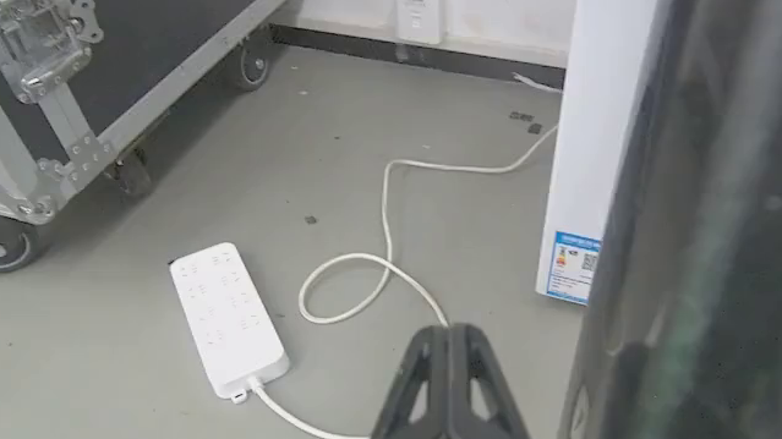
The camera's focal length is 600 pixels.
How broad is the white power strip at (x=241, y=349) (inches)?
3.6 inches

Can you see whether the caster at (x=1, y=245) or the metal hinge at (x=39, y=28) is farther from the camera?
the caster

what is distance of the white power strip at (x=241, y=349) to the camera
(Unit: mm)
729 millimeters

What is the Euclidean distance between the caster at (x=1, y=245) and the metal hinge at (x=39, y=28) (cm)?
33.9 centimeters

